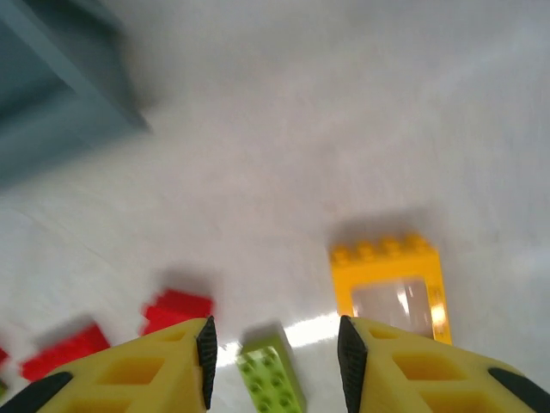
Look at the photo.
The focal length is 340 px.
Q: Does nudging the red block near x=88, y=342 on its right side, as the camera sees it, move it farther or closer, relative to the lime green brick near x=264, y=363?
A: farther
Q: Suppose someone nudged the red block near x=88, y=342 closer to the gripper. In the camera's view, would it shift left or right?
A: right
